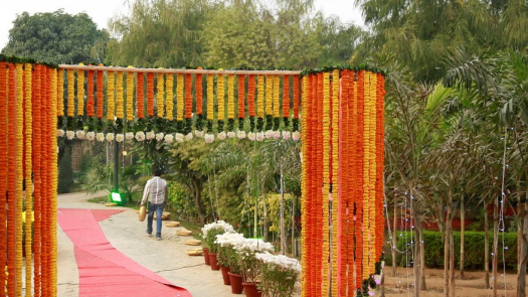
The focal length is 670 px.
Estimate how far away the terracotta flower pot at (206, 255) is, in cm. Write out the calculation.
Edge pixels: (205, 247), (207, 265)
Physical span ≈ 33.0 cm
Apparent span = sqrt((207 - 205)^2 + (265 - 247)^2) = 18 px
Depth = focal length * physical span / apparent span = 670 * 33.0 / 18 = 1228.3 cm
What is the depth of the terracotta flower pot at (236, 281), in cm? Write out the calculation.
Edge pixels: (234, 273), (238, 294)
Physical span ≈ 30.9 cm
Apparent span = sqrt((238 - 234)^2 + (294 - 273)^2) = 21 px
Depth = focal length * physical span / apparent span = 670 * 30.9 / 21 = 985.9 cm
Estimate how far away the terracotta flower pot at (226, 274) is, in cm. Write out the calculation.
Edge pixels: (224, 266), (227, 285)
Physical span ≈ 30.2 cm
Apparent span = sqrt((227 - 224)^2 + (285 - 266)^2) = 19 px
Depth = focal length * physical span / apparent span = 670 * 30.2 / 19 = 1064.9 cm
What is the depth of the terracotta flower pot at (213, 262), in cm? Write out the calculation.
Edge pixels: (211, 252), (215, 270)
Physical span ≈ 32.5 cm
Apparent span = sqrt((215 - 211)^2 + (270 - 252)^2) = 18 px
Depth = focal length * physical span / apparent span = 670 * 32.5 / 18 = 1209.7 cm
